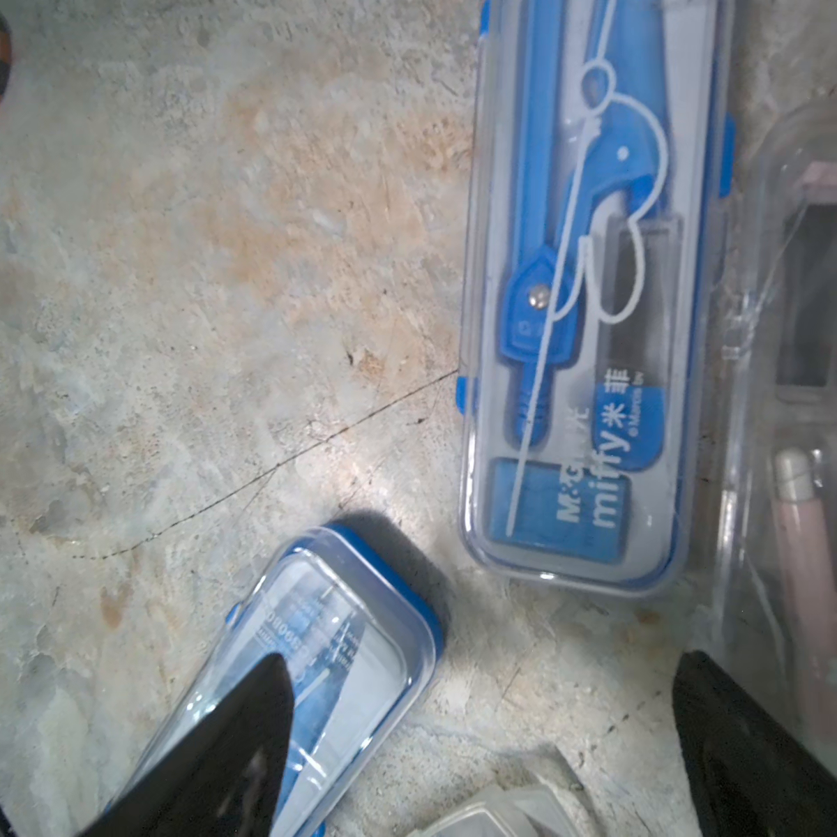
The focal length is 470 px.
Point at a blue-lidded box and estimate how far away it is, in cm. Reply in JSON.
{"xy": [599, 152], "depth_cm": 10.6}
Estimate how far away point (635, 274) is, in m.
0.10
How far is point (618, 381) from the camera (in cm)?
10.6
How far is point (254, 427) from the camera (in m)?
0.14
